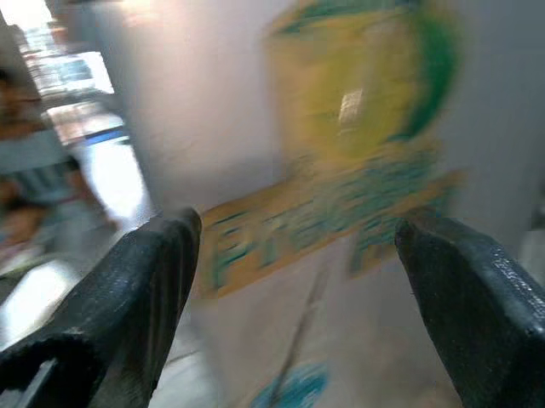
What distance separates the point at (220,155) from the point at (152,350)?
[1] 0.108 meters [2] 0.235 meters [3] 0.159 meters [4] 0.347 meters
1
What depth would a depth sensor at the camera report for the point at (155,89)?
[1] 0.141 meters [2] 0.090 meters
1
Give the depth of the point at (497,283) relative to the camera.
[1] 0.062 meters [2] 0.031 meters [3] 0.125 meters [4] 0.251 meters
1
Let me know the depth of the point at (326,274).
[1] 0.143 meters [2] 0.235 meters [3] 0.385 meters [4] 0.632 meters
2
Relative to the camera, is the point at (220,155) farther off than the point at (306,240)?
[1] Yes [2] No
2
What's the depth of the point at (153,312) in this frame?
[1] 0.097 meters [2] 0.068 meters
2
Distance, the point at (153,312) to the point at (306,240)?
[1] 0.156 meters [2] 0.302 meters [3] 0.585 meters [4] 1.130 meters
1
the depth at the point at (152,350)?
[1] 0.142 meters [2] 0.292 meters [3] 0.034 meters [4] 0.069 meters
4
